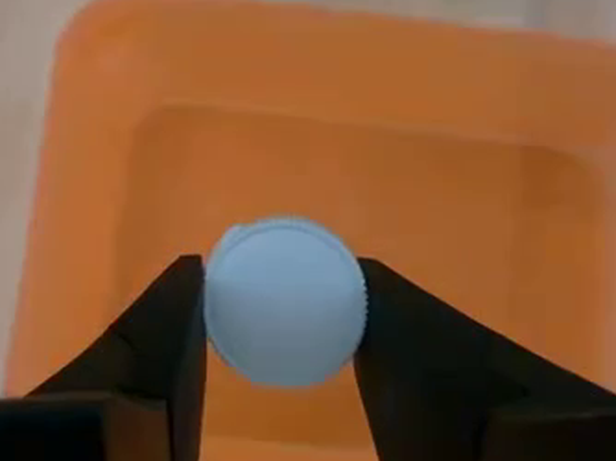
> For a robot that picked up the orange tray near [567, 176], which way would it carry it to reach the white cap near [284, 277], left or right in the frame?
left
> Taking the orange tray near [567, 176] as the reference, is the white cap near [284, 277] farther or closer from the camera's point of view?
closer
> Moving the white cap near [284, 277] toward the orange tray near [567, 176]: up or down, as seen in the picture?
up
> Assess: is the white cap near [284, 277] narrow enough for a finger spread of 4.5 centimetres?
yes
